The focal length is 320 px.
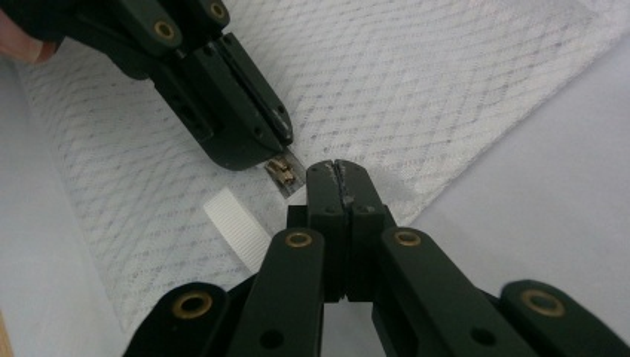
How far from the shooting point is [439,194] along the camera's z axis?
0.362 ft

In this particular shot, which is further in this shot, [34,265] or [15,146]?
[15,146]

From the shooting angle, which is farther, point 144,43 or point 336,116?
point 336,116

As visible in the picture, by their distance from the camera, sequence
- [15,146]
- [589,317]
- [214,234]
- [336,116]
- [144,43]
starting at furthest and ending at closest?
[15,146] → [336,116] → [214,234] → [144,43] → [589,317]

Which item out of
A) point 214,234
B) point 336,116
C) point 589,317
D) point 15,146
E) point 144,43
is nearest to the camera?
point 589,317

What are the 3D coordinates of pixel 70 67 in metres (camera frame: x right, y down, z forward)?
(-0.124, -0.056, 0.163)

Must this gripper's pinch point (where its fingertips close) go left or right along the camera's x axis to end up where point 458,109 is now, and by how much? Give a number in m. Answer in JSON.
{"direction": "right", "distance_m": 0.045}

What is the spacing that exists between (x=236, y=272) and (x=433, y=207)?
0.07 meters

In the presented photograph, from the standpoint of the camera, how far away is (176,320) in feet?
0.17

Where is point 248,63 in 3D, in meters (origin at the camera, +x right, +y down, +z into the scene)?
(-0.022, -0.038, 0.107)

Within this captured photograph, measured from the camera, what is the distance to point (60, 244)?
0.413ft

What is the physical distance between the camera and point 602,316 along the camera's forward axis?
0.09 meters

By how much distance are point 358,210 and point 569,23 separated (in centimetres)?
13.0

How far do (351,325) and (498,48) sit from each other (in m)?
0.12

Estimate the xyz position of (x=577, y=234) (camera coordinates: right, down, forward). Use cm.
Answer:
(8.1, 1.7, 9.9)

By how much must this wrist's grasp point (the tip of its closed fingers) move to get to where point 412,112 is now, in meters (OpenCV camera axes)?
(0.029, -0.032, 0.011)

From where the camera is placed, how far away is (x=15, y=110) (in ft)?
0.53

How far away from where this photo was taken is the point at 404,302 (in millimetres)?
56

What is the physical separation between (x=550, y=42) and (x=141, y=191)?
0.17 metres

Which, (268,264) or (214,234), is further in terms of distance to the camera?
(214,234)

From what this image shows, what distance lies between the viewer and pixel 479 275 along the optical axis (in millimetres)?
99

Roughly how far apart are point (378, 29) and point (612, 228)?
0.11 m

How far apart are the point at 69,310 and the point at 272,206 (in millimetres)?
84

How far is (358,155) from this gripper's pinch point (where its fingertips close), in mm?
18

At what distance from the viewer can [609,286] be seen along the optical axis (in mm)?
92

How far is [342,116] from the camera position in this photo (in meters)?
0.13

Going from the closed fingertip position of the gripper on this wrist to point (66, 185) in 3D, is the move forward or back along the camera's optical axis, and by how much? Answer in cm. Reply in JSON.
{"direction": "forward", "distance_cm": 2.4}
